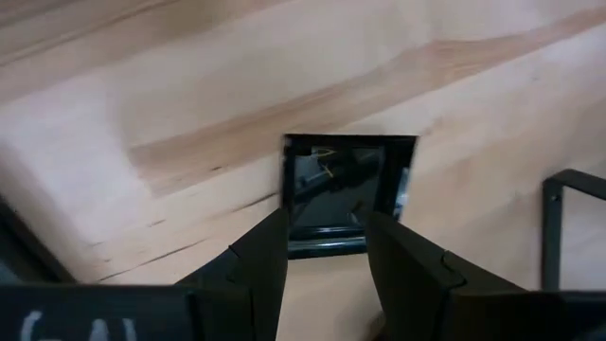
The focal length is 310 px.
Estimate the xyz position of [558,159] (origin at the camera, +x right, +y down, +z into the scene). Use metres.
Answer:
(0.161, -0.008, 0.193)

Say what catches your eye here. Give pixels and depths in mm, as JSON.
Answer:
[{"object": "small square black plate", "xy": [336, 185], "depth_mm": 155}, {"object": "metal frame bar", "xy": [552, 233], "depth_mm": 213}]

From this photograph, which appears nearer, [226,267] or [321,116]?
[226,267]

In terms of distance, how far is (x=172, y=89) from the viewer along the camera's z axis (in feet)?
0.41

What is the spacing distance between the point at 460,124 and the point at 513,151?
0.04 m

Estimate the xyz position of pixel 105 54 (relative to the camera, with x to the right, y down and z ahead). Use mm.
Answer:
(-77, -46, 117)

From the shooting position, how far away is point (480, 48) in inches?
6.07

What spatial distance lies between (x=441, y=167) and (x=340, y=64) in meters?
0.08

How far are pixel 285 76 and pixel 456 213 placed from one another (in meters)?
0.13

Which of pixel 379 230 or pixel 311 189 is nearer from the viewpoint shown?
pixel 379 230

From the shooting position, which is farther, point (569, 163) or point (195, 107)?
point (569, 163)

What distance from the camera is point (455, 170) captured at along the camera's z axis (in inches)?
6.96

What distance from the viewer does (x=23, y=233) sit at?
0.422 ft

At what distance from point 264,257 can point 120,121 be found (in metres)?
0.10

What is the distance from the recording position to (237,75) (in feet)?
0.43

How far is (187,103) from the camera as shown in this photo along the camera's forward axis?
0.13 meters

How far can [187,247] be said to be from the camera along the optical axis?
154mm

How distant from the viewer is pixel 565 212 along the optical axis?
21.2cm
